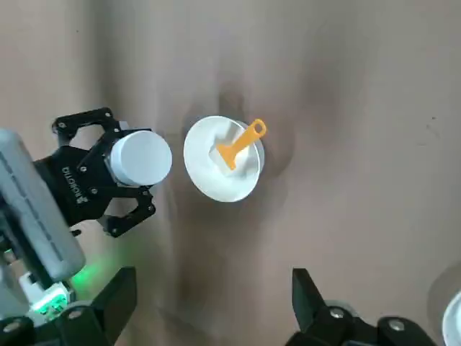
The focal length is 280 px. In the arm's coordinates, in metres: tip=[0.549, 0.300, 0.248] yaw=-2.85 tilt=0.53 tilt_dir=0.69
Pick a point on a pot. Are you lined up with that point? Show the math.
Pot: pixel (142, 158)
Where the gripper would land: (316, 163)
Gap right in the image ≈ -0.129 m
Gap up in the image ≈ 0.032 m
Image right, in the arm's axes = (cos(yaw), sin(yaw)) = (cos(-2.85), sin(-2.85)) = (-0.958, -0.287)
Image up, in the arm's axes = (-sin(yaw), cos(yaw)) = (0.287, -0.958)
Move = gap right × image right + gap up × image up = -0.129 × (-0.958, -0.287) + 0.032 × (0.287, -0.958) = (0.133, 0.006) m
New position = tip + move = (0.549, 0.300) + (0.133, 0.006) = (0.682, 0.306) m
Distance to move = √(0.133² + 0.006²) = 0.133 m
Lined up (within 0.02 m)? 0.133 ≥ 0.02, so no
